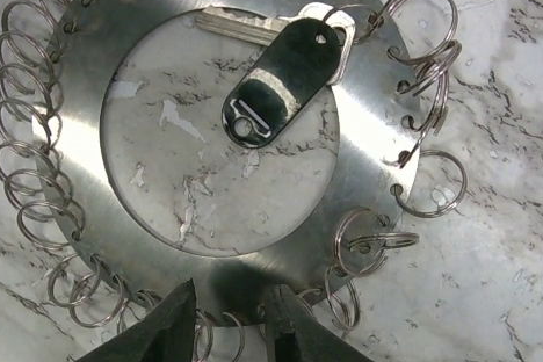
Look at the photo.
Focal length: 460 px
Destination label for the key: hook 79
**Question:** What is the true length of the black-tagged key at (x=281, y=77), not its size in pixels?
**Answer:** approx. 49 mm

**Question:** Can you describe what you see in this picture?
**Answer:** A key with a dark tag rests on a large flat metal ring with many small wire rings around its edge, on a marble-patterned surface, with dark gripper fingers at the bottom.

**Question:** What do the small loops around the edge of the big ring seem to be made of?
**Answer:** Shiny metal wire

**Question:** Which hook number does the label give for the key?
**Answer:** The label says the key goes on hook 79.

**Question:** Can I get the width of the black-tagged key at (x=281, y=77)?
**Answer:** approx. 22 mm

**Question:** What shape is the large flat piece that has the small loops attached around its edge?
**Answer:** It is a flat circular ring with a big round hole in the middle.

